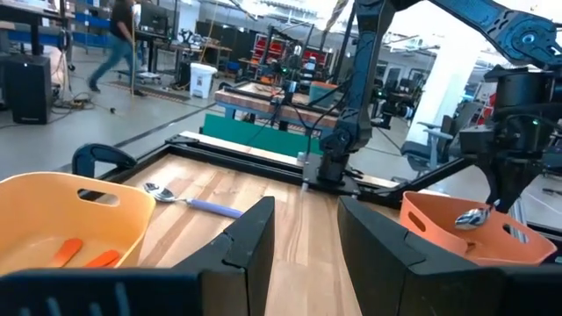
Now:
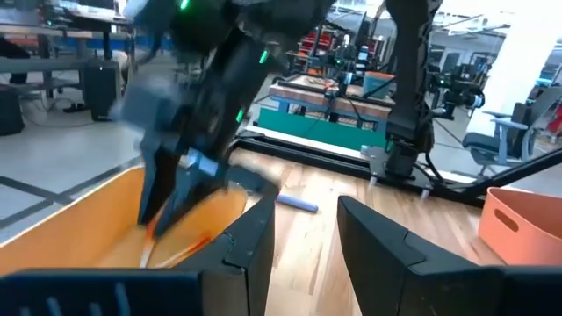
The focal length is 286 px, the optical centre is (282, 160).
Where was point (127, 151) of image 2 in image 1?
[57, 157]
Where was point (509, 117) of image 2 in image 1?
[439, 127]
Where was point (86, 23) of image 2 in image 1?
[9, 12]
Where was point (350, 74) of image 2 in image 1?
[294, 82]
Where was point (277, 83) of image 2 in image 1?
[223, 89]
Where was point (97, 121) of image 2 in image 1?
[19, 123]
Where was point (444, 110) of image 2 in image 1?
[382, 120]
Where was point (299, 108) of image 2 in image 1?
[248, 115]
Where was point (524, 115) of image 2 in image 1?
[450, 126]
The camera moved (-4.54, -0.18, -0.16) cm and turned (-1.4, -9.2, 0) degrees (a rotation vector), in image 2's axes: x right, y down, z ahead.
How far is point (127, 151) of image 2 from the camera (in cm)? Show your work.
In image 1: (57, 157)
Lens distortion: small
Corrected for the turn = (57, 157) rotated by (1.4, 9.2, 0) degrees = (123, 151)
Disparity in x = 123 − 127 = -4 px, too small to triangulate
Depth ≈ 254.2 cm
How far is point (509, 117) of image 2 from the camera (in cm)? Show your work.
In image 1: (439, 127)
Lens distortion: small
Corrected for the turn = (439, 127) rotated by (1.4, 9.2, 0) degrees = (506, 116)
Disparity in x = 506 − 509 = -3 px, too small to triangulate
Depth ≈ 261.3 cm
